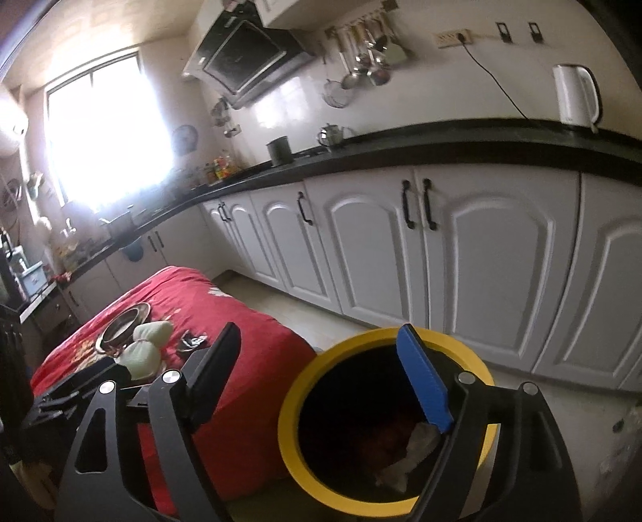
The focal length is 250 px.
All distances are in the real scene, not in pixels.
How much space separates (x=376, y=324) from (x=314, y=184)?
1.878 ft

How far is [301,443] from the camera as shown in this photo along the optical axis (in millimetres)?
251

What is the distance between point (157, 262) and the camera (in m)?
1.490

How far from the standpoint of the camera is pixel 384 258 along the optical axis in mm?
729

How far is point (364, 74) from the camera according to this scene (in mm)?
912

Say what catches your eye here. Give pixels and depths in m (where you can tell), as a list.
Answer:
- dark wrapper (193, 340): 0.348 m
- white kettle (576, 96)
- red-covered table (257, 333): 0.354 m
- yellow-rimmed black bin (293, 406): 0.286 m
- metal plate (124, 323)

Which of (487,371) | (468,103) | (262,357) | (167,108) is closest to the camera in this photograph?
(487,371)

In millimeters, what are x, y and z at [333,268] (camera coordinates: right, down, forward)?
(54, 17, 934)

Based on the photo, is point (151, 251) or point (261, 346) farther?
point (151, 251)

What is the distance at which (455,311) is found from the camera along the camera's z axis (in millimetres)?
626

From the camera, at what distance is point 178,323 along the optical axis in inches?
16.66

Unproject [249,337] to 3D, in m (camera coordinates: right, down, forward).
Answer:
(-0.104, 0.110, 0.348)

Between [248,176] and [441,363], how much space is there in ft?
4.629

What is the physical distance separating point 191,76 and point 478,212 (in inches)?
107.70

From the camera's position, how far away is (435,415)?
0.067 m

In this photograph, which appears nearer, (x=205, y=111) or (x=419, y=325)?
(x=419, y=325)

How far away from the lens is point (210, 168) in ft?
6.619

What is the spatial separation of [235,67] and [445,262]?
1668mm
